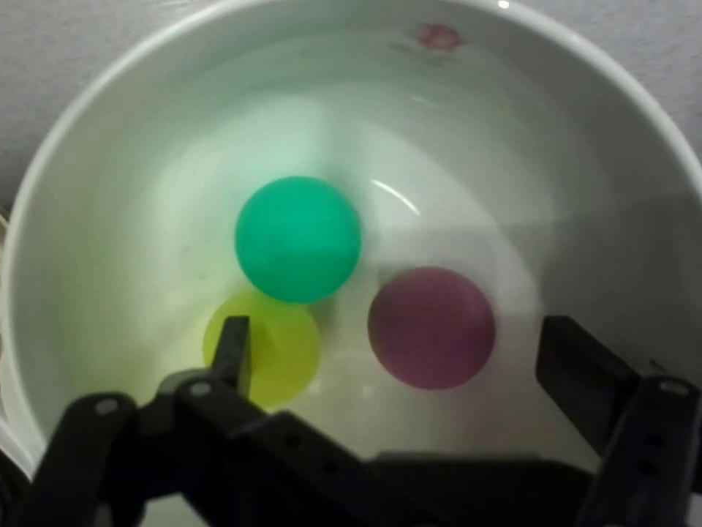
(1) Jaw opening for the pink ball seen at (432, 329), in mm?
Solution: 44
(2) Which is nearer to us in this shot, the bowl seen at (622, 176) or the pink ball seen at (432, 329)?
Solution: bowl
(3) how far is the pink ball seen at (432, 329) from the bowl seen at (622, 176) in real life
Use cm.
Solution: 8.1
